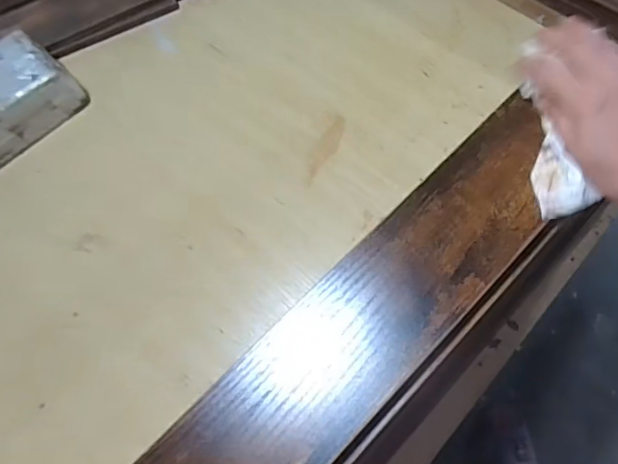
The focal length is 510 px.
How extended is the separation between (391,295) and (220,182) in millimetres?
299

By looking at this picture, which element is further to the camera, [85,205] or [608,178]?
[85,205]

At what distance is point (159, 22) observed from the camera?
688 mm

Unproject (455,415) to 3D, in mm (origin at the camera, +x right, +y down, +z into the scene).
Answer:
(133, 162, 448)

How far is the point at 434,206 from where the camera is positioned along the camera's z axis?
0.349 m

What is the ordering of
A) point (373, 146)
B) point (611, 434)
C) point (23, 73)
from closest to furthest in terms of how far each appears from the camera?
point (373, 146) → point (23, 73) → point (611, 434)

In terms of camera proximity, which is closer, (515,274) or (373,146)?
(515,274)

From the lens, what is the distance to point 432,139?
0.545m

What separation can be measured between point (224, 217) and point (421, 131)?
0.770 ft

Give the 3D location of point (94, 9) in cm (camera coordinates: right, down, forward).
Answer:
(-26.9, -29.0, 69.2)

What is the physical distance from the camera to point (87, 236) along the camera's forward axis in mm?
590

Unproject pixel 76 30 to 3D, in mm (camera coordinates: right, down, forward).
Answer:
(-287, -259, 686)

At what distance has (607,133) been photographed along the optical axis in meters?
0.292

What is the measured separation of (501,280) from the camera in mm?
324

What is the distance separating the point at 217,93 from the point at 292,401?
417mm

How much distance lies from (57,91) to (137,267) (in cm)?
23.3

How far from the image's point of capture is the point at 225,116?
24.06 inches

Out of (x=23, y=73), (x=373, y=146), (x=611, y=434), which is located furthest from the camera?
(x=611, y=434)

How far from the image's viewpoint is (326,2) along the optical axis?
2.122ft

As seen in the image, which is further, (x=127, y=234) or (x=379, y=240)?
(x=127, y=234)

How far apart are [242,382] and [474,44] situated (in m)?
0.465

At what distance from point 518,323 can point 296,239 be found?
0.775 feet

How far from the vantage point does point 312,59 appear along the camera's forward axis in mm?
623
